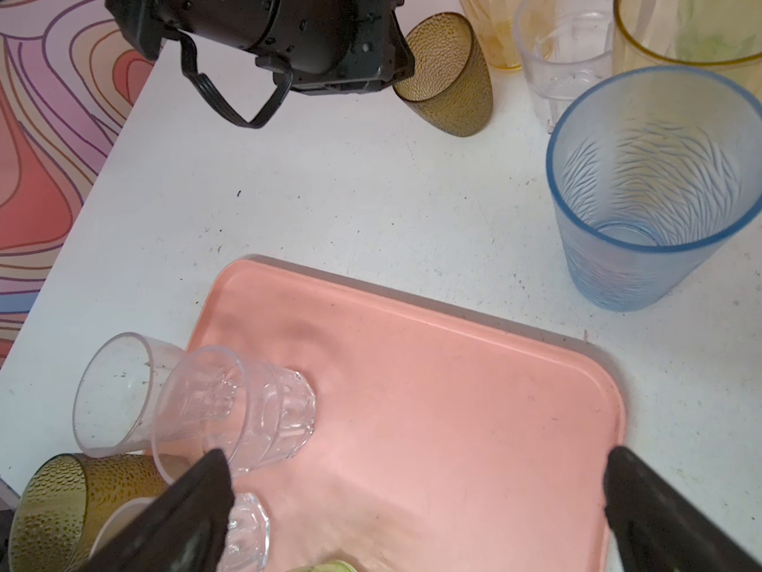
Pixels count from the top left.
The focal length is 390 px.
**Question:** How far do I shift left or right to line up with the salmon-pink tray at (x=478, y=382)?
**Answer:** 5.3 centimetres to the right

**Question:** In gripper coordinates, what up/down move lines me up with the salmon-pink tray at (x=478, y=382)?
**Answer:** 12.5 centimetres down

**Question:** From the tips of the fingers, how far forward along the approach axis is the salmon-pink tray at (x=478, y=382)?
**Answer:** roughly 15.2 centimetres

